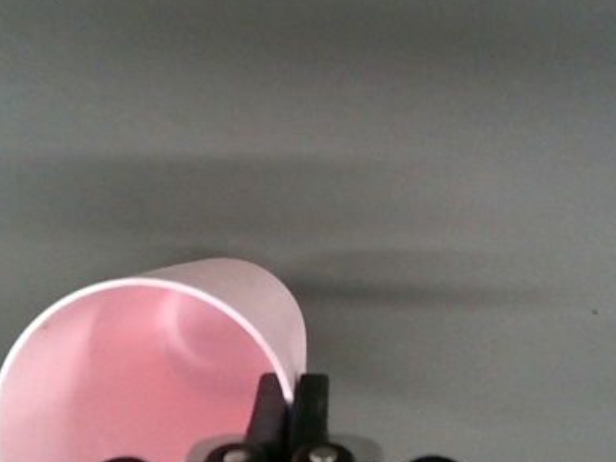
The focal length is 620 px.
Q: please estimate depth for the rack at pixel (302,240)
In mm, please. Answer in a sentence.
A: The camera can't see the rack from here.
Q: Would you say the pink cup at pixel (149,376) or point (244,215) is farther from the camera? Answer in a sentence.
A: That would be point (244,215).
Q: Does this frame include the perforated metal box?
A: No
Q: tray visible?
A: No
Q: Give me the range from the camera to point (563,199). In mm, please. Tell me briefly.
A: Looks like 256 mm.
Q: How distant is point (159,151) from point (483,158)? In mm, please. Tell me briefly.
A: Estimated: 135 mm.
